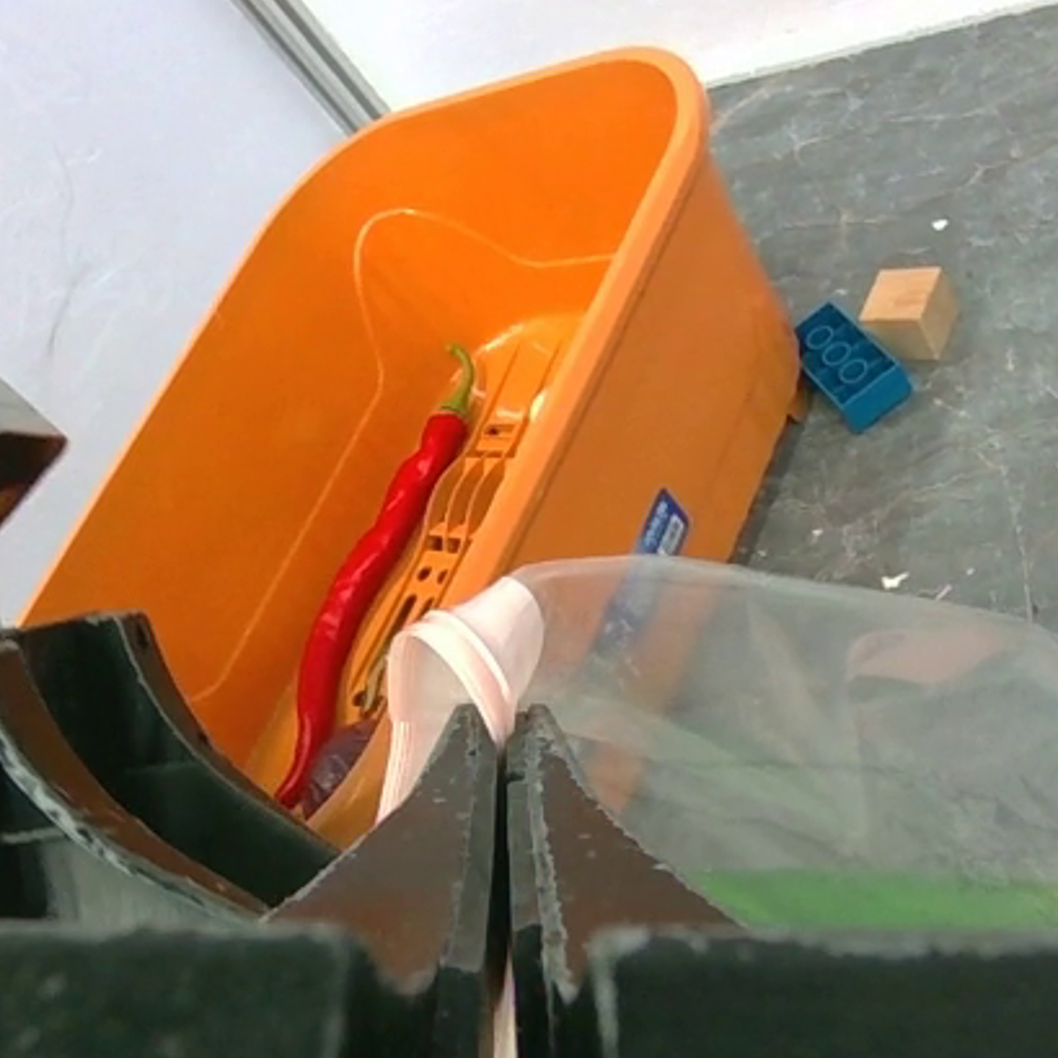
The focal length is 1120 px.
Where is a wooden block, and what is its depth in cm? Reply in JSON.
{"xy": [906, 314], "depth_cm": 48.7}
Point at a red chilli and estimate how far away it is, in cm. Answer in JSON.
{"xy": [373, 557], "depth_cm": 60.6}
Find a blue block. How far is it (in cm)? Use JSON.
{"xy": [854, 371], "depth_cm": 50.1}
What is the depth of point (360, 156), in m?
0.577
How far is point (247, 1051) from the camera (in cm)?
3.2
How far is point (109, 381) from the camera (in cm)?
80.2
